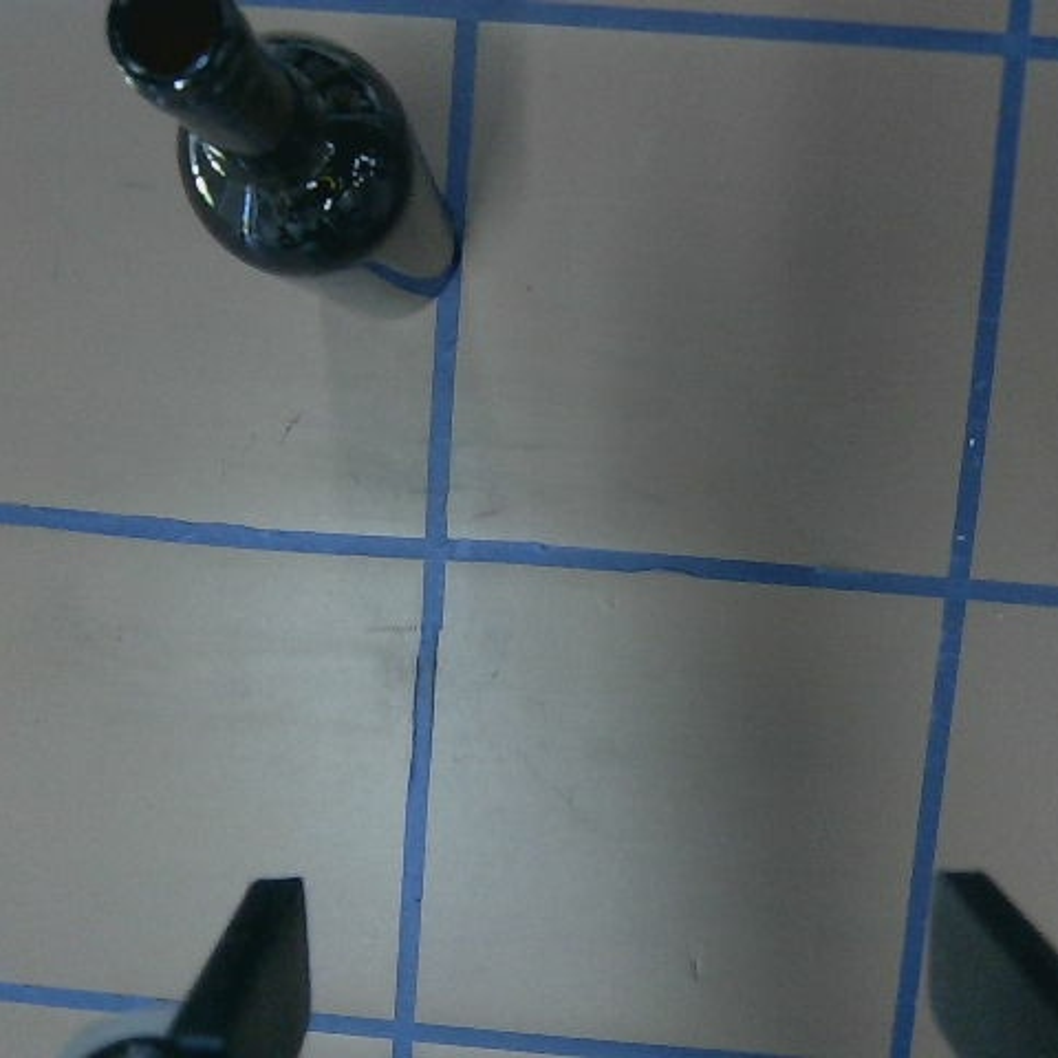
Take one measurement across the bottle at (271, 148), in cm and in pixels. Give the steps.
Real span ≈ 6.7 cm
Opposite edges: (186, 193), (389, 87)
Span in the image = √((389 - 186)² + (193 - 87)²) = 229 px
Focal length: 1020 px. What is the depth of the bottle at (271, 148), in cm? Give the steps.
Depth = focal length · real span / span in the image = 1020 · 6.7 / 229 = 29.8 cm
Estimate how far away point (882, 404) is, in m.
0.461
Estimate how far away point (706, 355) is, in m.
0.461
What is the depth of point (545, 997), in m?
0.496
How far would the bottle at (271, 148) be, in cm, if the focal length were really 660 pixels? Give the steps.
Depth = focal length · real span / span in the image = 660 · 6.7 / 229 = 19.3 cm
